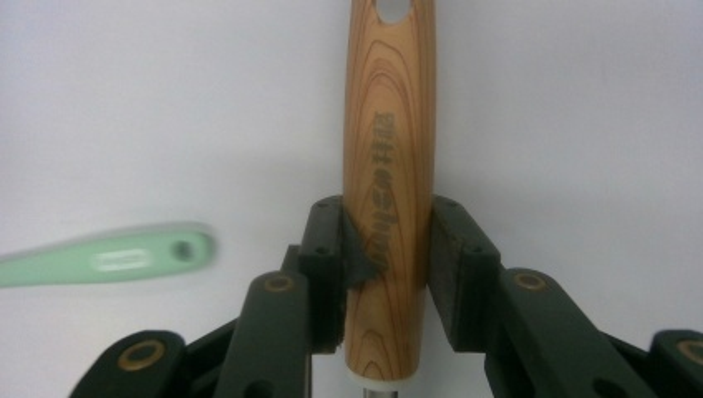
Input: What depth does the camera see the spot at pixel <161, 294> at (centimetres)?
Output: 15.5
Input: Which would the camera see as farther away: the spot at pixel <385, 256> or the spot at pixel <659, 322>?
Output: spot at pixel <659, 322>
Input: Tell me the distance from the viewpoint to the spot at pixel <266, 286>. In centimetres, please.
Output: 6.7
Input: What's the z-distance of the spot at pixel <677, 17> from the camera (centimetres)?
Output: 10.6
